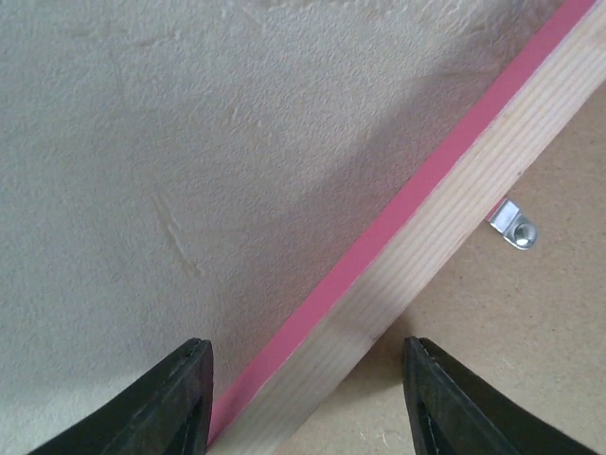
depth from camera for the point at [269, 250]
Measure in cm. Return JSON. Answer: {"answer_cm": 10.0}
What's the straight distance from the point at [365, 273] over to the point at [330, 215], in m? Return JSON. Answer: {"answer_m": 0.020}
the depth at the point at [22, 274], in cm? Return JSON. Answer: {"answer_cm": 9.4}
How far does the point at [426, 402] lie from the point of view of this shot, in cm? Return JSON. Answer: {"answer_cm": 7.8}
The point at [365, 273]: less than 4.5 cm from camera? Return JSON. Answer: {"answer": false}
